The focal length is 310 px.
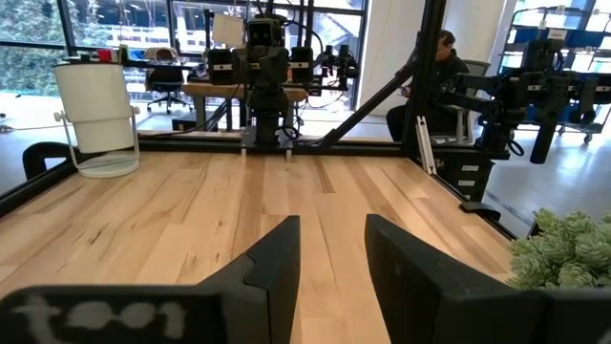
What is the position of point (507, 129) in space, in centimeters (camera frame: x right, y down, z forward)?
(51.0, -11.6, 78.2)

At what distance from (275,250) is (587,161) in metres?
4.981

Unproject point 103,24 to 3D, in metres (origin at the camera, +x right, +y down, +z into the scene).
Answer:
(-2.545, -1.881, 3.819)

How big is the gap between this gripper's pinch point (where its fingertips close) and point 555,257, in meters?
0.215

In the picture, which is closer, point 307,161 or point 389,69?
point 307,161

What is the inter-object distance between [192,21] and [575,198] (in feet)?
14.789

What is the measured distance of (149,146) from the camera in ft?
2.375

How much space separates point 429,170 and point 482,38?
13.434 feet

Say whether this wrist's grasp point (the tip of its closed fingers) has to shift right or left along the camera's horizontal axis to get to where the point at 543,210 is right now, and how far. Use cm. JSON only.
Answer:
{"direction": "right", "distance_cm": 21.0}

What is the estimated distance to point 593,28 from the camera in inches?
152.14

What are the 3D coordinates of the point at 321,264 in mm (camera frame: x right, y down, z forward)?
(17, 108, 377)

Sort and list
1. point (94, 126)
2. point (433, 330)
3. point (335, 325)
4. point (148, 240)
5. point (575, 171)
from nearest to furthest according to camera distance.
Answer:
point (433, 330), point (335, 325), point (148, 240), point (94, 126), point (575, 171)

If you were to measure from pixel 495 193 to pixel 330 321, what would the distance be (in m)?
2.977

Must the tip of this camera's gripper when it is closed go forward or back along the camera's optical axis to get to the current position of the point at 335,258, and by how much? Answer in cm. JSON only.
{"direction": "forward", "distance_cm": 28.1}

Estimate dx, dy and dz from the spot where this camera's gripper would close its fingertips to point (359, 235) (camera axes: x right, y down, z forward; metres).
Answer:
(0.064, 0.067, 0.332)

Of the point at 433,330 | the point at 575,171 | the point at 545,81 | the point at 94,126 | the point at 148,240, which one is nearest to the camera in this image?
the point at 433,330

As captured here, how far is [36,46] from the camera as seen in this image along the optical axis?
3.902 metres

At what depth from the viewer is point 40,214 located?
44.2 cm

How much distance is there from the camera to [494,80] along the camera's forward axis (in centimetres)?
76.4

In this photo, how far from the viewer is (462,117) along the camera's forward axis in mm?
856

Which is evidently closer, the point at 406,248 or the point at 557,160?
the point at 406,248

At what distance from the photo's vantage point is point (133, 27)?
3.836 meters

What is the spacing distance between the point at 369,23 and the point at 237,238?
429.4 cm

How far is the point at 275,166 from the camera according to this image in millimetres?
677

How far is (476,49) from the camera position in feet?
12.903

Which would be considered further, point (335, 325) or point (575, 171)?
point (575, 171)

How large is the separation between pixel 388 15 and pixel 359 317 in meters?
4.453
